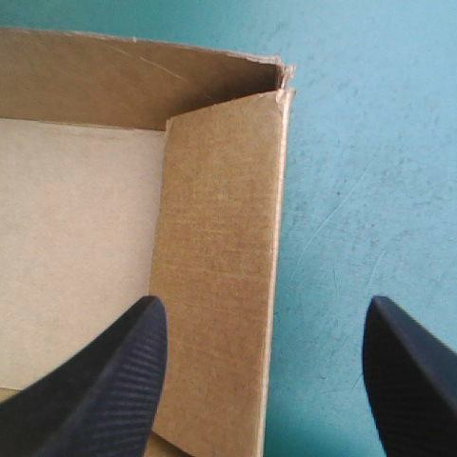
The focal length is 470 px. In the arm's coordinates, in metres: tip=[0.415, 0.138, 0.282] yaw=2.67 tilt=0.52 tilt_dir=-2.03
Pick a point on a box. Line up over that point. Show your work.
Box: at (98, 143)
Going straight down, the gripper lands at: (260, 311)
Gap right in the picture ≈ -0.112 m
Gap up in the picture ≈ 0.103 m
Picture right, in the arm's axes = (cos(yaw), sin(yaw)) = (cos(2.67), sin(2.67)) = (-0.891, 0.454)
Picture up, in the arm's axes = (-sin(yaw), cos(yaw)) = (-0.454, -0.891)
Move = gap right · picture right + gap up · picture up = -0.112 · (-0.891, 0.454) + 0.103 · (-0.454, -0.891) = (0.053, -0.143) m
Target = tip + move = (0.415, 0.138) + (0.053, -0.143) = (0.468, -0.005) m
Length of the move = √(0.053² + (-0.143)²) = 0.153 m
Already lined up (within 0.02 m)? 0.153 ≥ 0.02, so no
